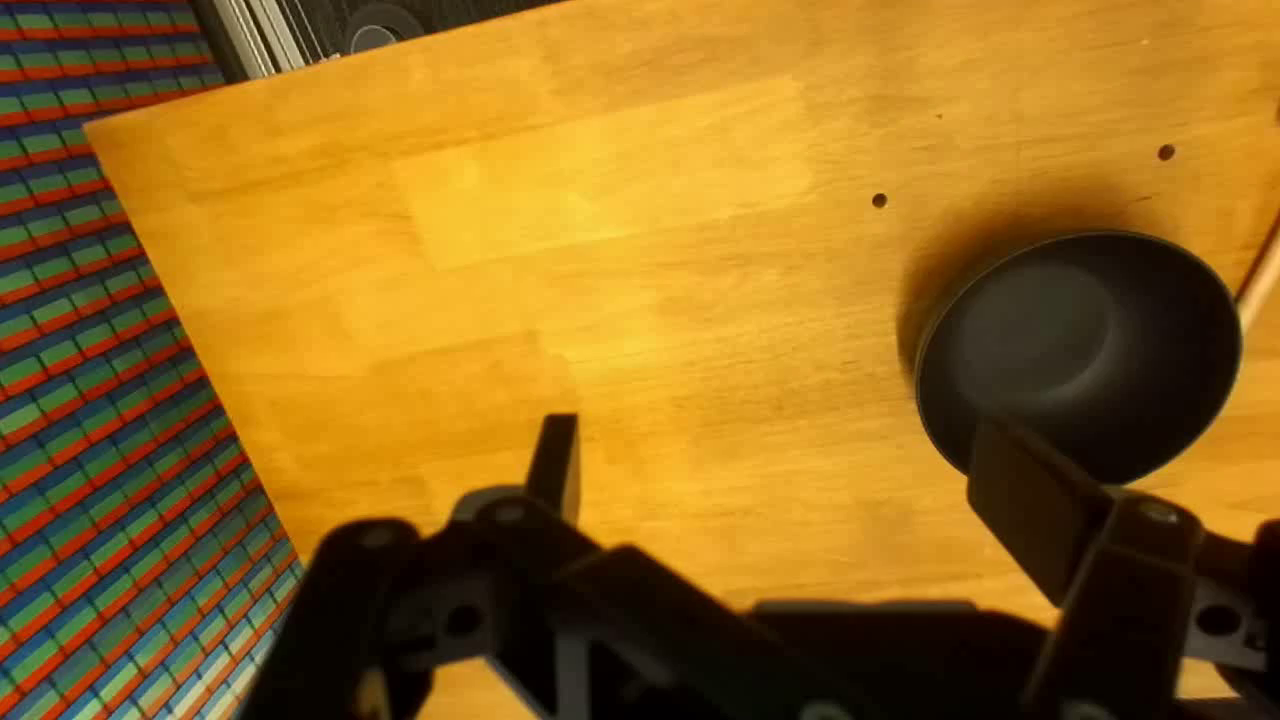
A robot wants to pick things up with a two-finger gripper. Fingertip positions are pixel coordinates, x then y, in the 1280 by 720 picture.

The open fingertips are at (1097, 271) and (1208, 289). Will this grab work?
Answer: No

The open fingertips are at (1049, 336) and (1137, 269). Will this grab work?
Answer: No

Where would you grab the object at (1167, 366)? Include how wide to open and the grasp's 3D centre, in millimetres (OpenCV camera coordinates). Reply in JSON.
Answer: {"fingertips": [[1102, 315], [1206, 243]], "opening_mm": 62, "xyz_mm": [291, -47, 420]}

